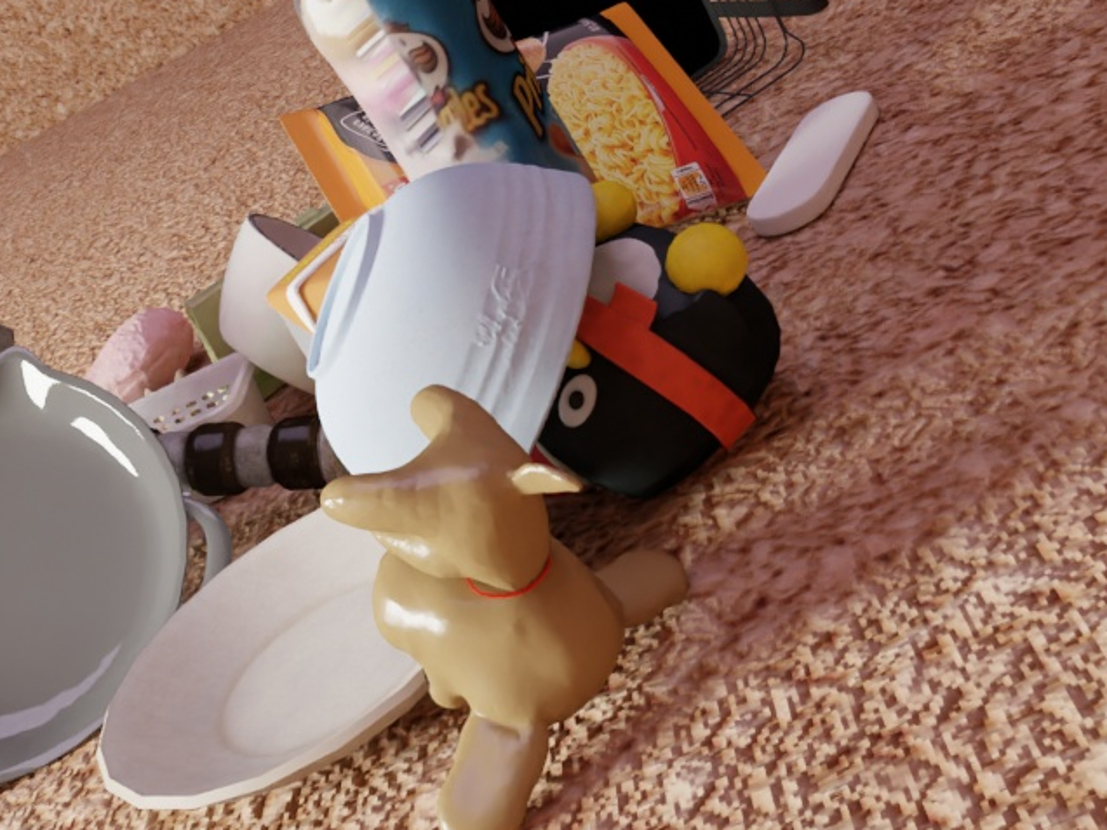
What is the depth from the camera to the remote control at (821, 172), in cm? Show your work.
Opposite edges: (861, 91), (767, 237)
True size across the view ≈ 9.1 cm
Size in pixels = √((861 − 767)² + (237 − 91)²) = 174 px
Focal length ≈ 1600 px
Depth = focal length × true size ÷ size in pixels = 1600 × 9.1 ÷ 174 = 83.7 cm
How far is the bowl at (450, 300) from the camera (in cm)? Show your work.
Opposite edges: (415, 178), (415, 457)
True size across the view ≈ 10.7 cm
Size in pixels = 457 − 178 = 279 px
Depth = focal length × true size ÷ size in pixels = 1600 × 10.7 ÷ 279 = 61.4 cm
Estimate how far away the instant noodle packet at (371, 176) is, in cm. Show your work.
Opposite edges: (336, 220), (708, 96)
True size across the view ≈ 21.1 cm
Size in pixels = √((708 − 336)² + (220 − 96)²) = 392 px
Depth = focal length × true size ÷ size in pixels = 1600 × 21.1 ÷ 392 = 86.1 cm
